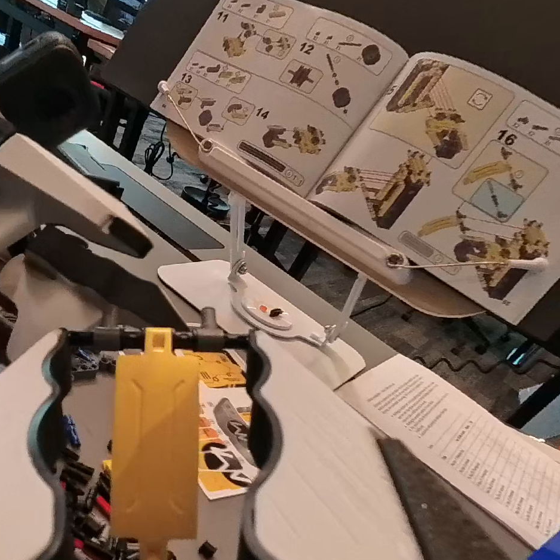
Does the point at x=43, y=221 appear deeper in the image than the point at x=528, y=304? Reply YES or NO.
NO
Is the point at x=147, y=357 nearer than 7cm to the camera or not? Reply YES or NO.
NO
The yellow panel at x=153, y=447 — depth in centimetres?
The range from the camera to the yellow panel at x=153, y=447 is 12.0cm.
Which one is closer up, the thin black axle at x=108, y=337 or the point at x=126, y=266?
Of the point at x=126, y=266 and the thin black axle at x=108, y=337, the one nearer the lens is the thin black axle at x=108, y=337.
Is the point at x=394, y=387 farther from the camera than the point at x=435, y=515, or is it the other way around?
Comparing the point at x=435, y=515 and the point at x=394, y=387, the more distant object is the point at x=394, y=387.
